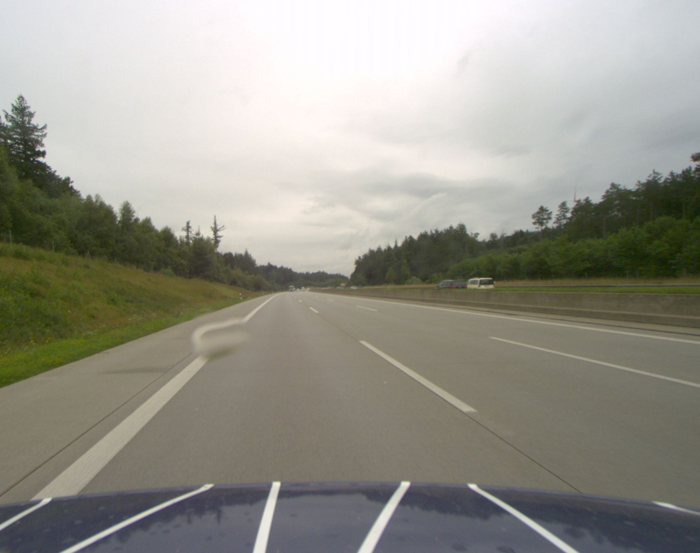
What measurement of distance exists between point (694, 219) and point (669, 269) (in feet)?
34.3

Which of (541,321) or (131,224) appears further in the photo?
(131,224)

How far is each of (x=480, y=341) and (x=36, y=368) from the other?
10.9 metres

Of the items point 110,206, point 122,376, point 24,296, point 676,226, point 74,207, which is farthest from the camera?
point 676,226

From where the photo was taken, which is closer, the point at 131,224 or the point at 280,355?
the point at 280,355

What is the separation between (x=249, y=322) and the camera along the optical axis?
1761 cm

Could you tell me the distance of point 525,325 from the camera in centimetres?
1494

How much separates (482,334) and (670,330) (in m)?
5.03

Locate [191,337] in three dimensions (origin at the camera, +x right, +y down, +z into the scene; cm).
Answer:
(-567, 213, 1252)

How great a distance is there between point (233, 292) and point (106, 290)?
1983 inches

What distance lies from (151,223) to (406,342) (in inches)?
2897

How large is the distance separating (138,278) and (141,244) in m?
22.0

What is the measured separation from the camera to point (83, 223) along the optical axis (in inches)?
1901

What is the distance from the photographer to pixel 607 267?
87884 millimetres

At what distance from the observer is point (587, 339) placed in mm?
11441

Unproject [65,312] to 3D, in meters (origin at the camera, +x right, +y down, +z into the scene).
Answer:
(-14.10, 1.74, 16.44)

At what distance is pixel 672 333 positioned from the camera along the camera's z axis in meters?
12.5

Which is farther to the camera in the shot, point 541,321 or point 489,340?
point 541,321

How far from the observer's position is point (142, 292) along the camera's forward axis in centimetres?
3013

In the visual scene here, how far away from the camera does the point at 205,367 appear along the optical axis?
789cm

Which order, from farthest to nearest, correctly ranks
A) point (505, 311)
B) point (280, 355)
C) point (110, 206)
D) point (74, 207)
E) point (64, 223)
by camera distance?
point (110, 206), point (74, 207), point (64, 223), point (505, 311), point (280, 355)

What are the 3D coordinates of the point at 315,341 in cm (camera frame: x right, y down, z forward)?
(-115, 194, 1140)

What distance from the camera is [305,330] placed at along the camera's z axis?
45.6ft
